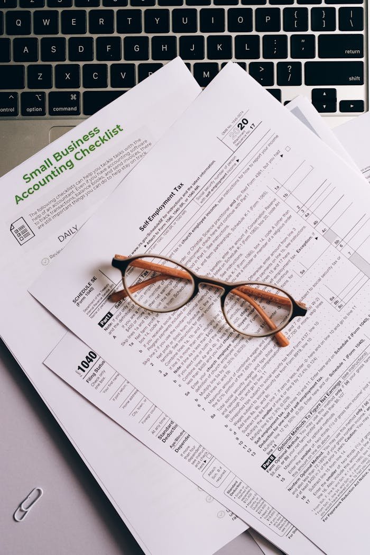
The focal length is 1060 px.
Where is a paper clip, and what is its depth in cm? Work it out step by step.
Location: (27, 504)
Edge pixels: (15, 520), (40, 488)
Size in pixels = √((40 - 15)² + (520 - 488)²) = 41 px
True size ≈ 2.9 cm
Distance from the camera = focal length · true size / size in pixels = 1060 · 2.9 / 41 = 75.0 cm
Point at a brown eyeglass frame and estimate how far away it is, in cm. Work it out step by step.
Location: (212, 282)
Edge pixels: (112, 265), (302, 316)
Size in pixels = √((302 - 112)² + (316 - 265)²) = 197 px
True size ≈ 13.4 cm
Distance from the camera = focal length · true size / size in pixels = 1060 · 13.4 / 197 = 72.1 cm
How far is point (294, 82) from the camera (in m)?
0.750
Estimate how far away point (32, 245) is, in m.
0.737
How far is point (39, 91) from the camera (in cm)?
74.7
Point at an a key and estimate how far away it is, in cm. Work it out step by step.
Location: (334, 73)
Edge pixels: (304, 73), (362, 72)
Size in pixels = √((362 - 304)² + (73 - 72)²) = 58 px
True size ≈ 4.1 cm
Distance from the camera = focal length · true size / size in pixels = 1060 · 4.1 / 58 = 74.9 cm
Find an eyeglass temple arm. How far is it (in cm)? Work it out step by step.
Location: (187, 276)
Edge pixels: (116, 256), (287, 339)
Size in pixels = √((287 - 116)² + (339 - 256)²) = 190 px
True size ≈ 13.1 cm
Distance from the camera = focal length · true size / size in pixels = 1060 · 13.1 / 190 = 73.1 cm
